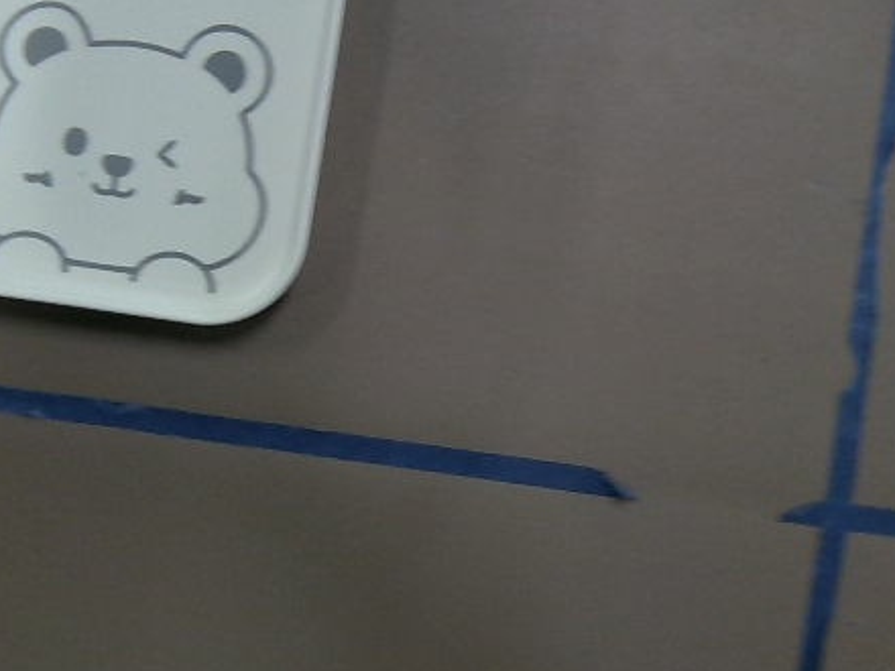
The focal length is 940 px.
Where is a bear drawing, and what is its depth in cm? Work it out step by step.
Position in the image: (114, 153)
Endpoints: (102, 269), (135, 44)
Size in pixels = sqrt((135 - 102)^2 + (269 - 44)^2) = 227 px
Actual size: about 8.5 cm
Depth = focal length * actual size / size in pixels = 940 * 8.5 / 227 = 35.2 cm
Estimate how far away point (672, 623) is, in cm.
34.2
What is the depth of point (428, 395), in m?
0.346
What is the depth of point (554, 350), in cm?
34.6
